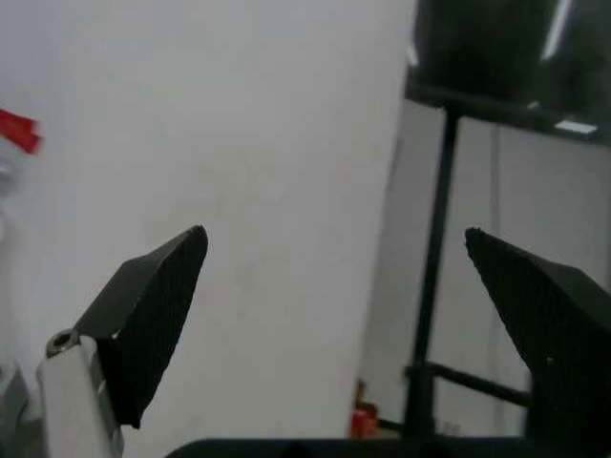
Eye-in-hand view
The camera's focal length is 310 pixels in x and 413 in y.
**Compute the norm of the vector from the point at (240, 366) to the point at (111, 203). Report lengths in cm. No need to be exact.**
About 24 cm apart.

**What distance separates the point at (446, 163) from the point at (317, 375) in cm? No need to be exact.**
72 cm

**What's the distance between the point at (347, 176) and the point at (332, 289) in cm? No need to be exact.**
Straight line: 13 cm.

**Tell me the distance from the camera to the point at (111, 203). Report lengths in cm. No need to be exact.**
Looks like 40 cm.

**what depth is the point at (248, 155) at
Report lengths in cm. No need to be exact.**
About 45 cm from the camera.

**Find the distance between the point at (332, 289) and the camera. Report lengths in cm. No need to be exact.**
Approximately 47 cm.

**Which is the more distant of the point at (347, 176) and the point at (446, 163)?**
It's the point at (446, 163).

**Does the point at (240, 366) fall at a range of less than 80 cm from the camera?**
yes

